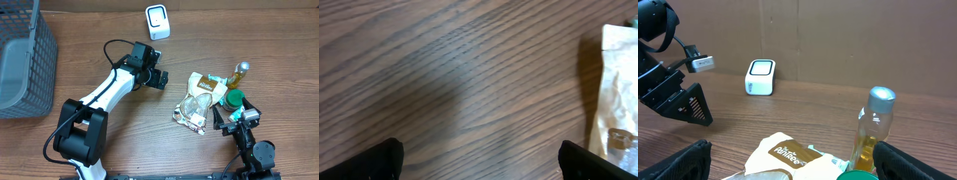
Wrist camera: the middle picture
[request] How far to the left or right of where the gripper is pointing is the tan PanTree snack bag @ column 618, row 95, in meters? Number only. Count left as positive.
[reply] -0.129
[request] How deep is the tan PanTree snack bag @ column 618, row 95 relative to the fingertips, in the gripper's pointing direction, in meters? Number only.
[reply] 0.061
